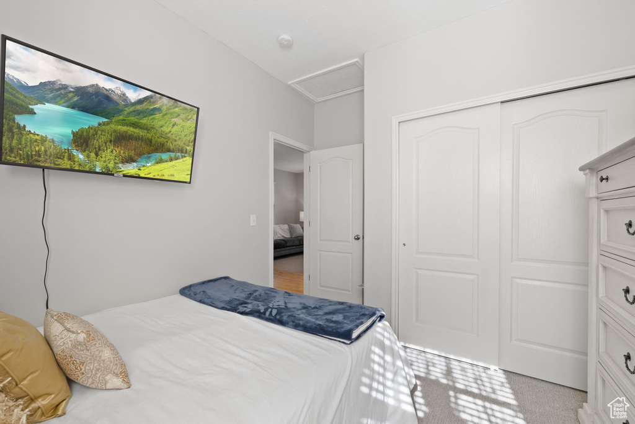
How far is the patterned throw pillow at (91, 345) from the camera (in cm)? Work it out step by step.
Edges: (47, 309), (117, 389)
Actual span ≈ 36.8 cm
Apparent span = √((117 - 47)² + (389 - 309)²) = 106 px
Focal length ≈ 280 px
Depth = focal length · actual span / apparent span = 280 · 36.8 / 106 = 97.2 cm
